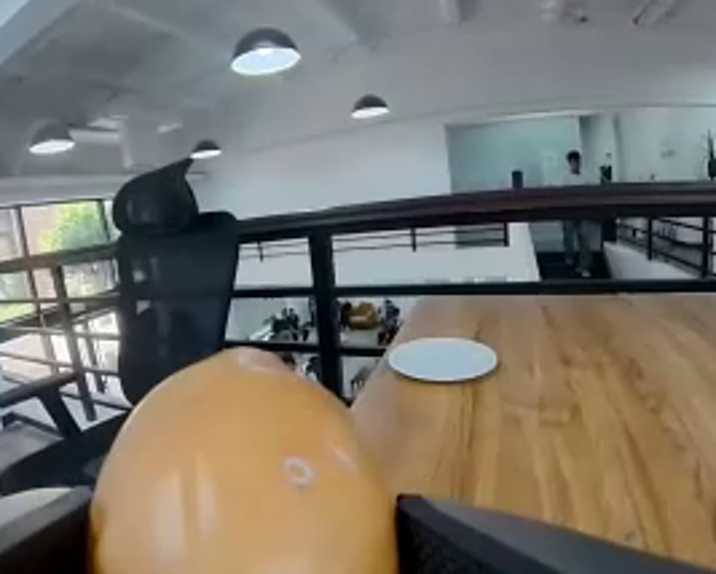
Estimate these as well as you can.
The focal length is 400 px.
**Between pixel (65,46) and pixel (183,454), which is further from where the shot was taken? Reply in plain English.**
Of pixel (183,454) and pixel (65,46), the one with the larger depth is pixel (65,46).

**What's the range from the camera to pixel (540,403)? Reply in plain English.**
Pixel (540,403) is at a depth of 46.6 cm.

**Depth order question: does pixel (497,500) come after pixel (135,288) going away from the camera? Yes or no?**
No

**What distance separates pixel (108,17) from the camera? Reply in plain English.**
In camera coordinates, pixel (108,17) has a depth of 323.4 cm.

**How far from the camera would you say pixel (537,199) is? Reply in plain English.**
Pixel (537,199) is at a depth of 94.4 cm.

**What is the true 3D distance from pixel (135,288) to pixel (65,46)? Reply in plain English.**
Measured in 3D, the distance from pixel (135,288) to pixel (65,46) is 451.5 cm.

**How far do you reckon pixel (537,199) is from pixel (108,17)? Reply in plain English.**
A string stretched from pixel (537,199) to pixel (108,17) would measure 455.1 cm.

